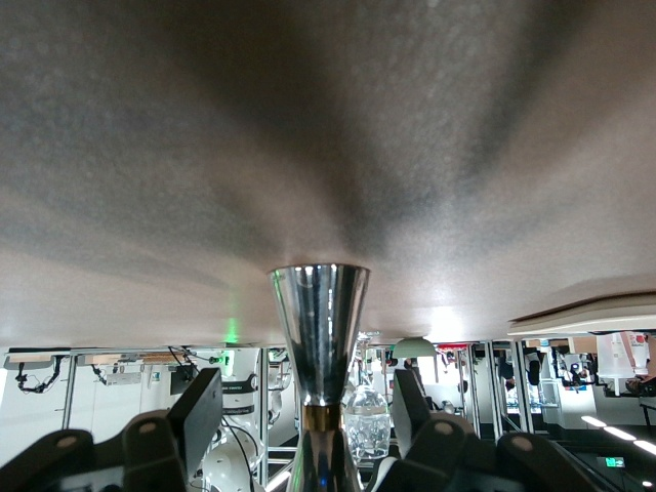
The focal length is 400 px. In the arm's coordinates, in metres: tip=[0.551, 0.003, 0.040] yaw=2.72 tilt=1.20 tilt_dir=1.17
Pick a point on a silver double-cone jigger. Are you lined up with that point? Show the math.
Silver double-cone jigger: pixel (319, 328)
Where the gripper would land if lowered vertically: (302, 284)
Offset right in the image: about 0.007 m
Offset up in the image: about 0.027 m, ignoring height (the point only appears below the landing spot because of the viewpoint)
Image right, in the arm's axes = (cos(yaw), sin(yaw)) = (cos(2.72), sin(2.72)) = (-0.912, 0.409)
Image up, in the arm's axes = (-sin(yaw), cos(yaw)) = (-0.409, -0.912)
Move = offset right * image right + offset up * image up = 0.007 * (-0.912, 0.409) + 0.027 * (-0.409, -0.912) = (-0.017, -0.022) m
New position = tip + move = (0.551, 0.003) + (-0.017, -0.022) = (0.534, -0.019) m
Length of the move = sqrt((-0.017)^2 + (-0.022)^2) = 0.028 m
Lined up (within 0.02 m)? 0.028 >= 0.02, so no
